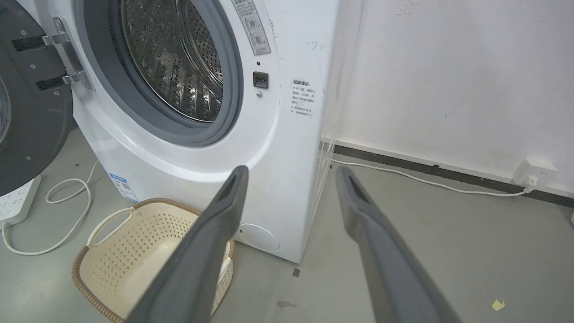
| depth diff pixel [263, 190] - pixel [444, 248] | -20cm. |
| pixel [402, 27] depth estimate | 64cm. |
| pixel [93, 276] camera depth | 45cm. |
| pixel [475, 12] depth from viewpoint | 56cm. |
